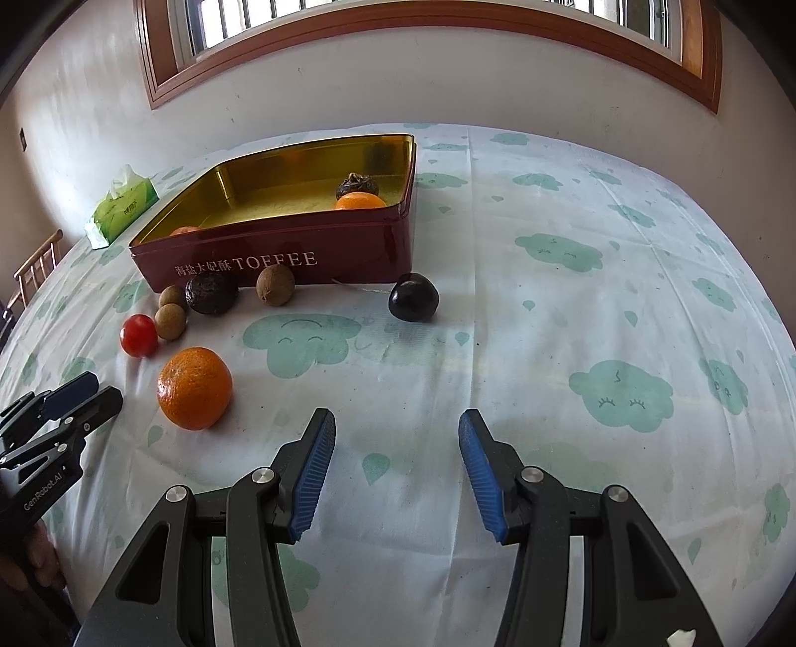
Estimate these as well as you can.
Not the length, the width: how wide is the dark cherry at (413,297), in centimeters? about 2.5 centimeters
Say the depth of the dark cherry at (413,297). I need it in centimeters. about 15.5 centimeters
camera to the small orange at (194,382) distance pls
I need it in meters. about 0.116 meters
